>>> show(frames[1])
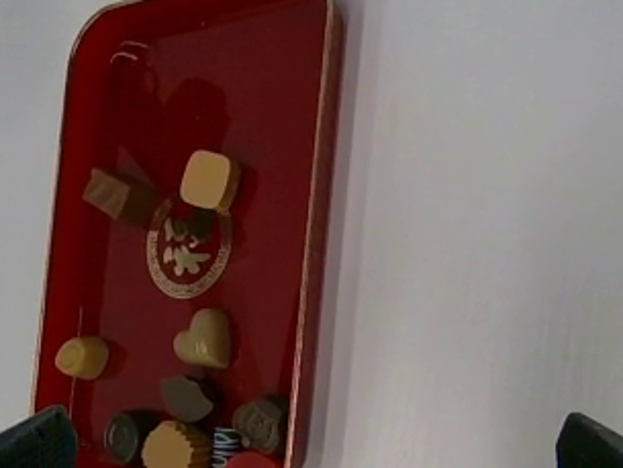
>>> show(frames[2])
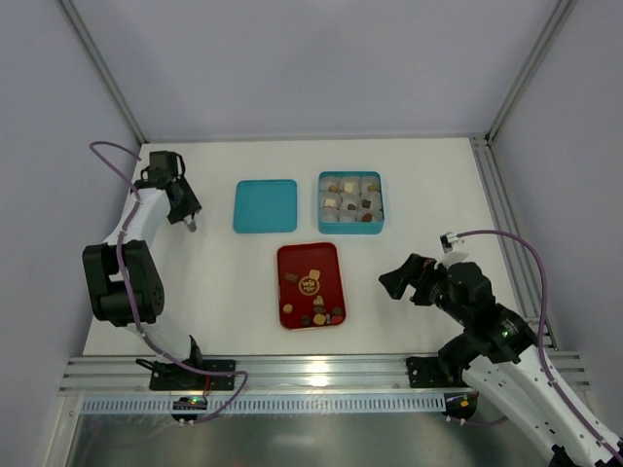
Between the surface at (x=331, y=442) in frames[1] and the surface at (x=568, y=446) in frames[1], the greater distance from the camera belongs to the surface at (x=331, y=442) in frames[1].
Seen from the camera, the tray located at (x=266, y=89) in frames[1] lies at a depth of 38 centimeters.
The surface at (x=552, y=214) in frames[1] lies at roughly 29 centimeters from the camera.
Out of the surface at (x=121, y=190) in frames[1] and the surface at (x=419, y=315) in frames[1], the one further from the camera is the surface at (x=121, y=190) in frames[1].
